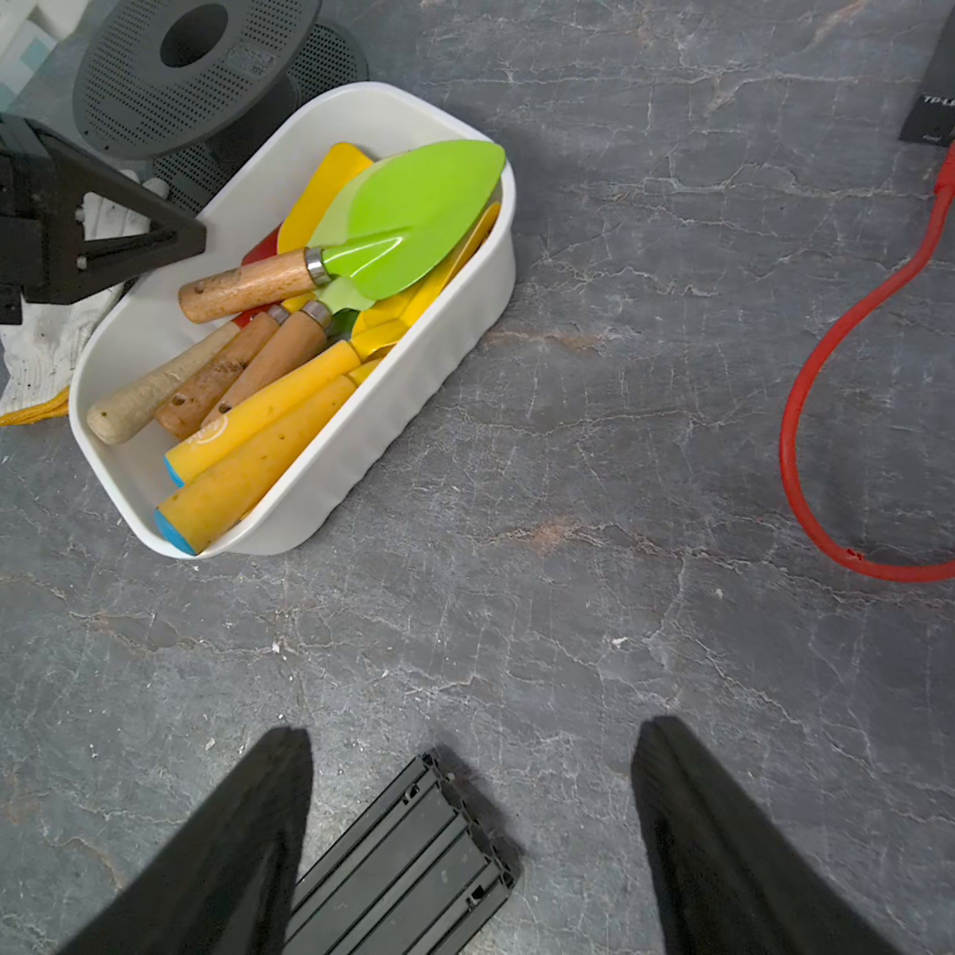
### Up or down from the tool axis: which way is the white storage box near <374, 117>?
up

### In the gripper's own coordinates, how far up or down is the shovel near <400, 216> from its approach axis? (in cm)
7.1 up

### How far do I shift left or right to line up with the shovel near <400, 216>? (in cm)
3.8 left

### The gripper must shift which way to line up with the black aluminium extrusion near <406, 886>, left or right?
left

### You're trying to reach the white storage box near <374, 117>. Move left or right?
left

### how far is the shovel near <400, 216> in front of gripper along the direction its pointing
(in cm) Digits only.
22.7

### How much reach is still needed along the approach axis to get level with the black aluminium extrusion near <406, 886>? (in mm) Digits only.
60

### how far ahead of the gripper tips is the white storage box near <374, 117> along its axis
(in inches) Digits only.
11.5

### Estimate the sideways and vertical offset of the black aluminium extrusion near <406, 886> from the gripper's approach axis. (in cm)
2.8 left, 15.4 down

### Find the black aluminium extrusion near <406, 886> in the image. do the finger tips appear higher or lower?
higher

